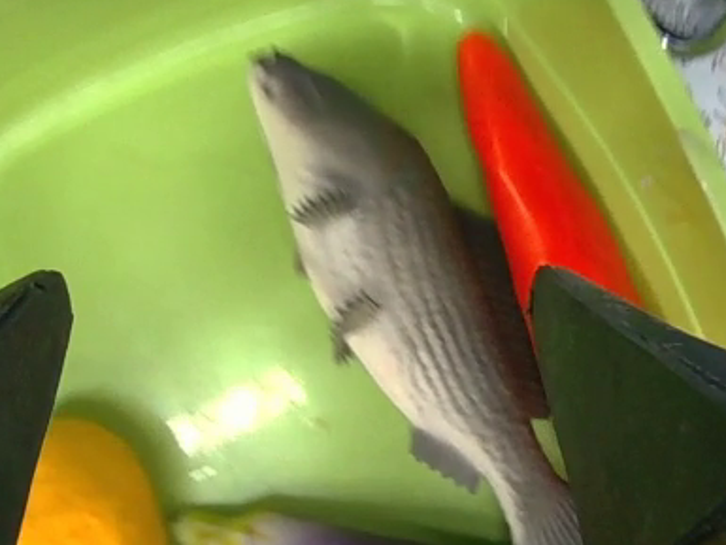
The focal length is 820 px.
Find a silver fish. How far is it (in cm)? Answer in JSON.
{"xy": [374, 214], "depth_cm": 26.9}
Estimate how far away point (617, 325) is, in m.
0.110
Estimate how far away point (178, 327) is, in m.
0.312
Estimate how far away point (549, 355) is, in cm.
13.8
